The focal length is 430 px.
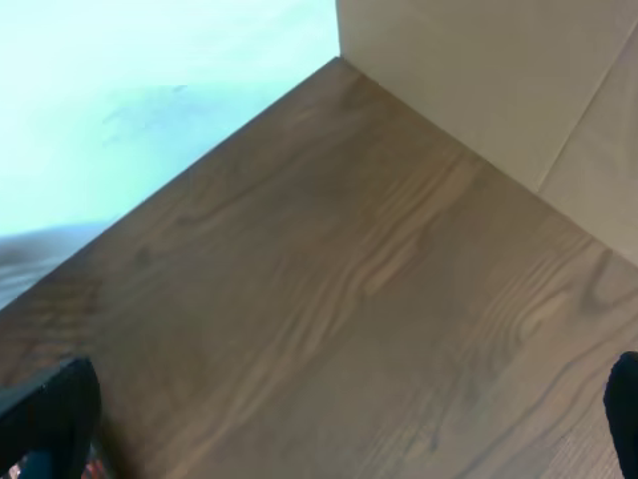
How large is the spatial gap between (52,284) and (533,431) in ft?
2.189

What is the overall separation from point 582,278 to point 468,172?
0.215 metres

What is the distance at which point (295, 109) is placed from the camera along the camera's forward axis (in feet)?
2.368

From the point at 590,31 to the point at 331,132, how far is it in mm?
390

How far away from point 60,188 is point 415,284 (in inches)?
18.69

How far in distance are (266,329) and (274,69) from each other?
398mm

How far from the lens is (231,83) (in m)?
0.643

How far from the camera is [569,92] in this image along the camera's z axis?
1.451ft

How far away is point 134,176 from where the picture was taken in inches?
25.36

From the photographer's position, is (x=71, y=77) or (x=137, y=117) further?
(x=137, y=117)

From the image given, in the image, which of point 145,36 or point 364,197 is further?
point 364,197

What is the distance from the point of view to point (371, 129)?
68.4cm

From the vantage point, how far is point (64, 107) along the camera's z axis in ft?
1.658

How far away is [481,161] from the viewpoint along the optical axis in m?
0.632

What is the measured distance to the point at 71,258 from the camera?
65.9cm

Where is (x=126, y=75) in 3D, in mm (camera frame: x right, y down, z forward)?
(-226, -195, 527)

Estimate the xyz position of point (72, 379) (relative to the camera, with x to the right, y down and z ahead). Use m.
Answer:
(-0.048, 0.027, 0.088)

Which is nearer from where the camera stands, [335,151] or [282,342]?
[282,342]

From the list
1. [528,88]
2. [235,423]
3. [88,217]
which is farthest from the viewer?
[88,217]

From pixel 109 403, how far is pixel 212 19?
0.499 metres

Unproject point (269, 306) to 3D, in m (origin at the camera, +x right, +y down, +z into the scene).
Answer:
(-0.065, 0.089, 0.584)

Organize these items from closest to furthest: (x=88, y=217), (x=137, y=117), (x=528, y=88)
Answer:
(x=528, y=88) < (x=137, y=117) < (x=88, y=217)

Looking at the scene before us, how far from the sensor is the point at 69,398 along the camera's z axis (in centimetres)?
8.8
